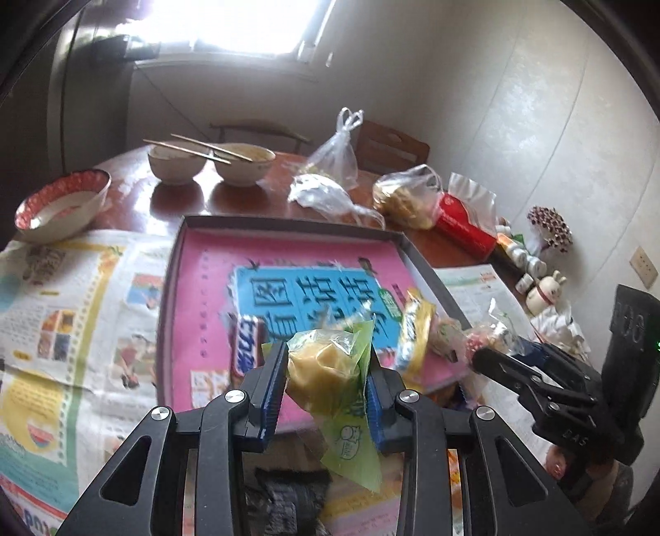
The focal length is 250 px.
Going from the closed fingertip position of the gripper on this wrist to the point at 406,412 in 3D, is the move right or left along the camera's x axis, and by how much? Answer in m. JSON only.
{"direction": "right", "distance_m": 0.027}

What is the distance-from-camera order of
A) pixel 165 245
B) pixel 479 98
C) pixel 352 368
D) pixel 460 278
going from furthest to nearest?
pixel 479 98
pixel 460 278
pixel 165 245
pixel 352 368

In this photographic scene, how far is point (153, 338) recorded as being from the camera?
178mm

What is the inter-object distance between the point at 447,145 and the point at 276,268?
47.81 inches

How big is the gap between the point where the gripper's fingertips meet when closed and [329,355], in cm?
2.5

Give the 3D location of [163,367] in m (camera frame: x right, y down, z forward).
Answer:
(-0.109, 0.057, 0.140)

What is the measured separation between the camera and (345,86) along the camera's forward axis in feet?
3.307

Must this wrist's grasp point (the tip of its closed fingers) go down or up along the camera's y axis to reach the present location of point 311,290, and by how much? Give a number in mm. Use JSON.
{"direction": "up", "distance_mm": 26}

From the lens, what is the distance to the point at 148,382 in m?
0.151

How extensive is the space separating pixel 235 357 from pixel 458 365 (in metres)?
0.223

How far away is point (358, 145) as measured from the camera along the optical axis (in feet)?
3.524

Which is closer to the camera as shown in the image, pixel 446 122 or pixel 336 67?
pixel 336 67

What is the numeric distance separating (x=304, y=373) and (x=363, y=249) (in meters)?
0.262

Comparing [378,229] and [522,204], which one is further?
[522,204]

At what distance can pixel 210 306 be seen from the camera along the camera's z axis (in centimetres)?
21.1

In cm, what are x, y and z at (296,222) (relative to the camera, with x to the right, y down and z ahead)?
(-3.5, -7.4, 30.7)

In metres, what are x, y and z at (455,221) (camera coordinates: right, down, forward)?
(0.292, -0.137, 0.508)

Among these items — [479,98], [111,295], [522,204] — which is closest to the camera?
[111,295]

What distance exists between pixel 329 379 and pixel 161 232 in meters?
0.291

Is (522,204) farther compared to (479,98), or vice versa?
(479,98)

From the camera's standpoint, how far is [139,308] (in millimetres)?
190

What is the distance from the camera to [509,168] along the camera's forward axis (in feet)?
2.488

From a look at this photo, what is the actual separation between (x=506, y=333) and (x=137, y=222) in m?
0.422

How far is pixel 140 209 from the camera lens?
29.1 cm

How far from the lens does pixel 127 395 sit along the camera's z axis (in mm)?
135

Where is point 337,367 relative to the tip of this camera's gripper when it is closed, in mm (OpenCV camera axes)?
(5, 1, -27)

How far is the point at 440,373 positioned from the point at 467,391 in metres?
0.039
